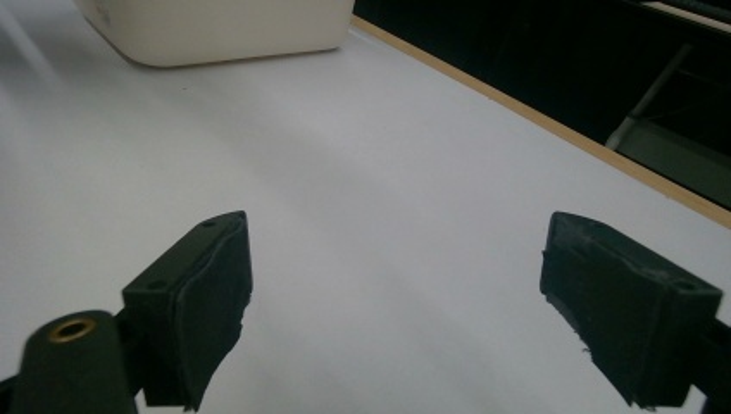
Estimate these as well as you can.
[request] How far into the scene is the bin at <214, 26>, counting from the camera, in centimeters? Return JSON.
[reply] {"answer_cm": 32.0}
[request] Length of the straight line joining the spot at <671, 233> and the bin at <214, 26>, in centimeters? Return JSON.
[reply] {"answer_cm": 41.5}
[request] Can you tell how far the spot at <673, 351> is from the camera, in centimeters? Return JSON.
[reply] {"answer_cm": 6.6}
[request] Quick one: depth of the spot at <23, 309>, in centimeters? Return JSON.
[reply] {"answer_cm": 14.8}
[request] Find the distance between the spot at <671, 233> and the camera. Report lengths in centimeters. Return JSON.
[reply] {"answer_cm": 29.8}
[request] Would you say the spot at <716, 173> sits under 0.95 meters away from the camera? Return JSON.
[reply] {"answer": false}
